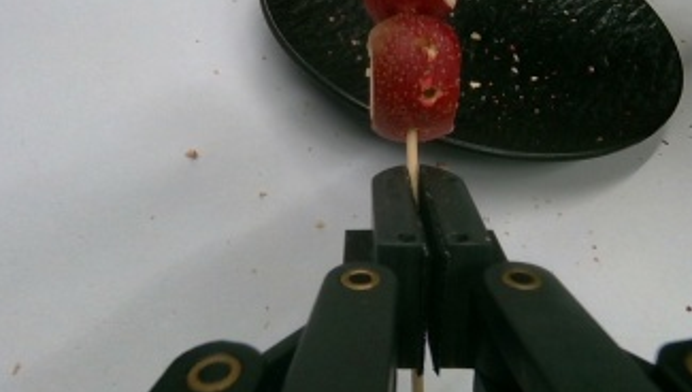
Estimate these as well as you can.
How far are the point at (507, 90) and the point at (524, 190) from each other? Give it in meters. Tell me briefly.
The straight-line distance between the point at (507, 90) and the point at (524, 190) is 0.049 m.

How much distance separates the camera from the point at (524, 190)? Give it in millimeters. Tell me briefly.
From the viewpoint of this photo, the point at (524, 190) is 184 mm away.

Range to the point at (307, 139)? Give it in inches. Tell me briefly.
The range from the camera to the point at (307, 139) is 7.4 in.

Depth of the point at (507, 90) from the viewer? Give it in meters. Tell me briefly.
The z-distance from the camera to the point at (507, 90) is 0.204 m.

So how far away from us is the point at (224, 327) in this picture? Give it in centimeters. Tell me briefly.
Looking through the camera, the point at (224, 327) is about 14.1 cm away.

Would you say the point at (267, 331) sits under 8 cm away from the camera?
No.

